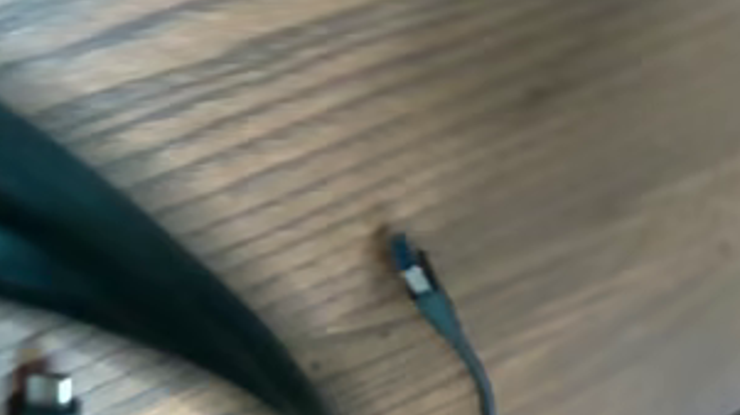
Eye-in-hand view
[request] Give me the depth of the point at x=714, y=104. [centimeters]
[reply] 31.8
[request] What distance separates the point at x=433, y=337 from the point at x=682, y=119? [centimeters]
[reply] 13.5
[request] What is the direct line distance between the point at x=578, y=67 and the point at x=628, y=138? [centimeters]
[reply] 4.9
